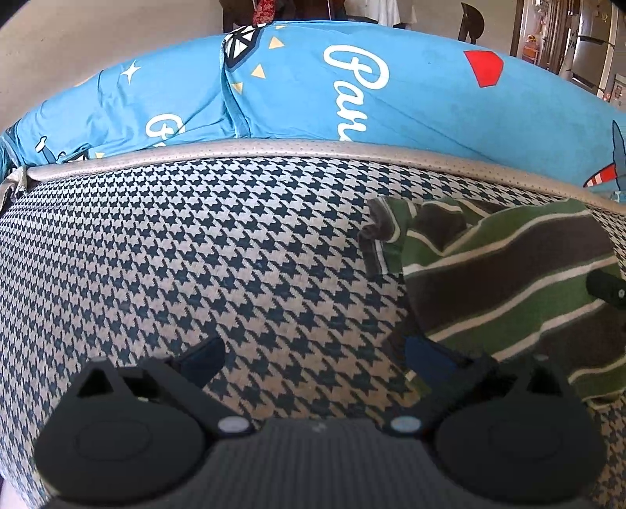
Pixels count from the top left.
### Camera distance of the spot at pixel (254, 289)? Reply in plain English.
Close to 23.8 centimetres.

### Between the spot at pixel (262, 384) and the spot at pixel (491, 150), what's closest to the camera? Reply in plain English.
The spot at pixel (262, 384), by the look of it.

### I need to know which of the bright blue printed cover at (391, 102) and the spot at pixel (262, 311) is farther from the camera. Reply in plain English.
The more distant is the bright blue printed cover at (391, 102).

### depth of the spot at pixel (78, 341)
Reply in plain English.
That's 20.5 centimetres.

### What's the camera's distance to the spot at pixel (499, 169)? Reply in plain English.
About 32.5 centimetres.

